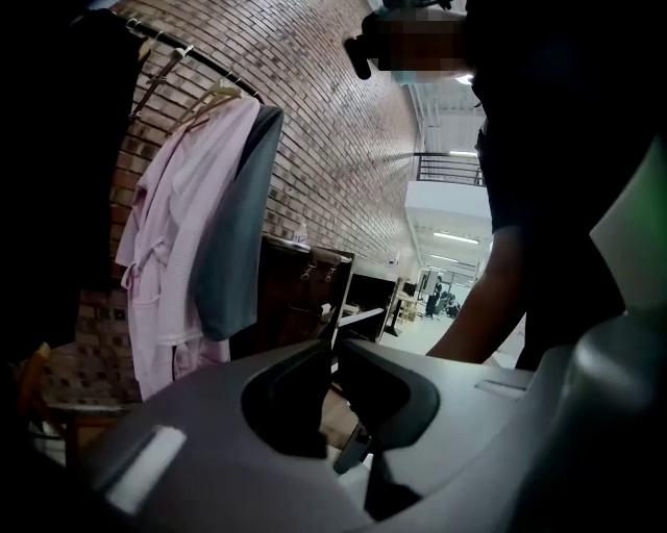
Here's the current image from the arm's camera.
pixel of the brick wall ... (334, 126)
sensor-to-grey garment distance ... 24cm
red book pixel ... Not in view
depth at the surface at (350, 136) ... 112cm
